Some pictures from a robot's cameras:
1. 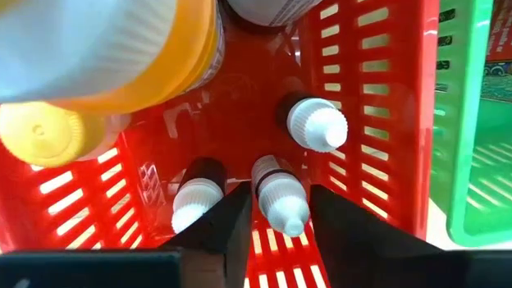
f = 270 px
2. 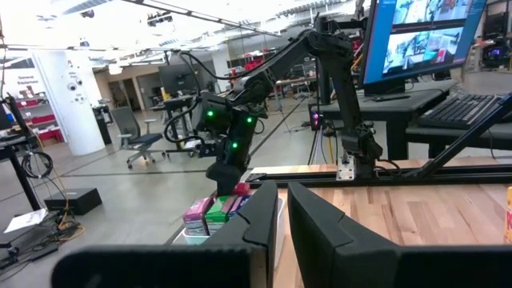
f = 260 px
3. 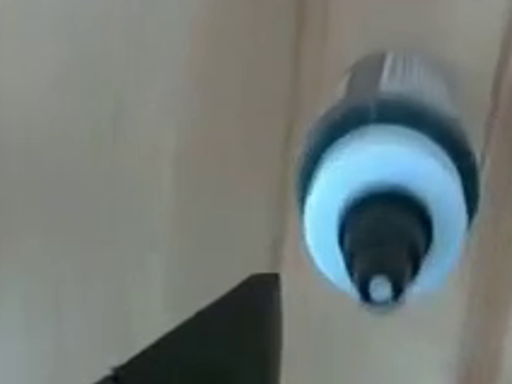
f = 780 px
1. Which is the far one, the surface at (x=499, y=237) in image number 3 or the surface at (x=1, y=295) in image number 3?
surface at (x=1, y=295) in image number 3
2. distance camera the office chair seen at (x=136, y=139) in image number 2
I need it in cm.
350.5
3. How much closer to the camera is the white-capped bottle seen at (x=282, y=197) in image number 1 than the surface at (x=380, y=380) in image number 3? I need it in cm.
15.3
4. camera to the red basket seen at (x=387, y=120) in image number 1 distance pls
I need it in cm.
8.2
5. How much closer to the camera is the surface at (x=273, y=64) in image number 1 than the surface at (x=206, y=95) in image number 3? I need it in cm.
10.8
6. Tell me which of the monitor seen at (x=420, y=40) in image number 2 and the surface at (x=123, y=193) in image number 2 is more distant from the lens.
surface at (x=123, y=193) in image number 2
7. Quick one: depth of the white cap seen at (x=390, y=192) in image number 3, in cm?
11.9
